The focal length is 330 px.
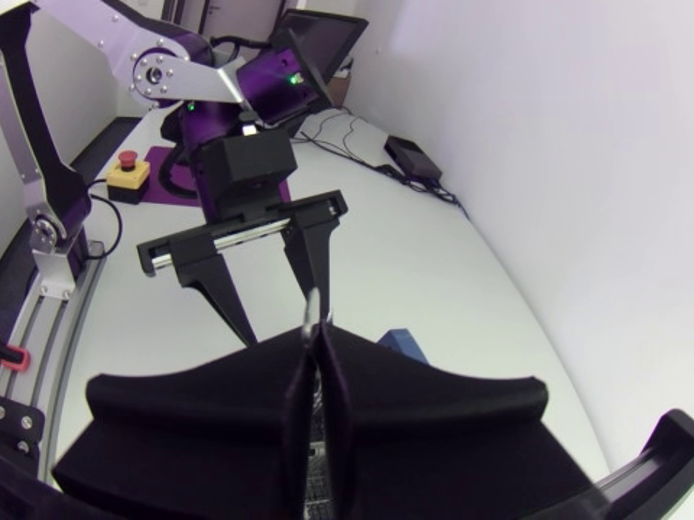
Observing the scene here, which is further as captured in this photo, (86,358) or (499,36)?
(499,36)

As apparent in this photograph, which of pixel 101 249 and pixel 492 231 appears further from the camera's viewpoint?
pixel 492 231

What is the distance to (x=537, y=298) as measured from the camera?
0.704m

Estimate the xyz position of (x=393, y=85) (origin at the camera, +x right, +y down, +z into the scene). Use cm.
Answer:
(24.3, -84.8, 144.0)

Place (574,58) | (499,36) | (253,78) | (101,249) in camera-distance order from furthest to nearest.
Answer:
1. (499,36)
2. (574,58)
3. (101,249)
4. (253,78)

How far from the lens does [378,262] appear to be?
2.108 feet

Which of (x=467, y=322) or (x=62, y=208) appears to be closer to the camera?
(x=62, y=208)

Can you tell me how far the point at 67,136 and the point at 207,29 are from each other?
2.727 m

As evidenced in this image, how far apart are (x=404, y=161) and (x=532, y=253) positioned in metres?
0.515

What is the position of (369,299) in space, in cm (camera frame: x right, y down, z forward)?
(3.8, 6.8, 55.8)

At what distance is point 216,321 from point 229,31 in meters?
4.246

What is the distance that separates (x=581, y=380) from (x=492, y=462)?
75.3 cm

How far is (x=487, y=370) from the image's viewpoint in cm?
51.9

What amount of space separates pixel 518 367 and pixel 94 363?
68.5 centimetres

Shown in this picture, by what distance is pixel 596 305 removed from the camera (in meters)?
0.548

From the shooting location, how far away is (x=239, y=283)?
1.591 ft

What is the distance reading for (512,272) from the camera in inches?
30.99

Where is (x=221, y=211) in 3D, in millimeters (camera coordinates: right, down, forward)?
(-80, -31, 199)

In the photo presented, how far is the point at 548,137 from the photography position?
67.3 centimetres

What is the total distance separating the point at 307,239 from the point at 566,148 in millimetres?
729

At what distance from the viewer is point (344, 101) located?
81.06 inches

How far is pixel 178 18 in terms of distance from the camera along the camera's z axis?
2859 mm

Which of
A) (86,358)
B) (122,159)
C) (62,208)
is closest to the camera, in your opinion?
(62,208)
